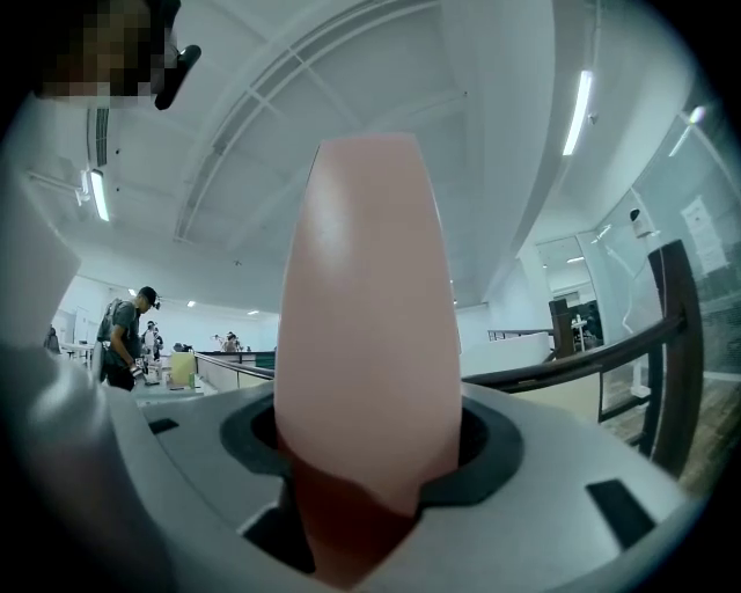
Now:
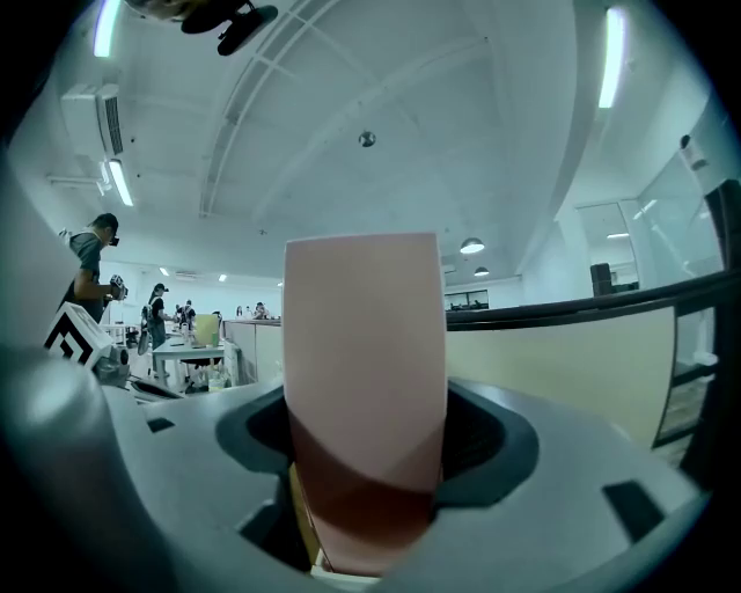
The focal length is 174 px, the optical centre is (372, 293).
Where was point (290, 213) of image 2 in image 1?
[265, 245]
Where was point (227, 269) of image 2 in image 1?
[198, 296]
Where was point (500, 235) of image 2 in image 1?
[467, 268]
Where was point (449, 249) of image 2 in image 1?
hidden
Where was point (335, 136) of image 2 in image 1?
hidden
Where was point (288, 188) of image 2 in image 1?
[266, 221]
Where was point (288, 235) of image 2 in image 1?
[263, 266]
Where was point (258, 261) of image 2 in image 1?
[231, 290]
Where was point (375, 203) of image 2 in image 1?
hidden
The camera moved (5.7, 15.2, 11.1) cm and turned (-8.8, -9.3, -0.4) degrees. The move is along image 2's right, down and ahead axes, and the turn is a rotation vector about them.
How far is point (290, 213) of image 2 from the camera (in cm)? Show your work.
In image 1: (265, 245)
Lens distortion: too large to triangulate
Depth by eye ≈ 364.1 cm
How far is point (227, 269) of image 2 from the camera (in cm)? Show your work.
In image 1: (198, 296)
Lens distortion: too large to triangulate
Depth by eye ≈ 370.2 cm
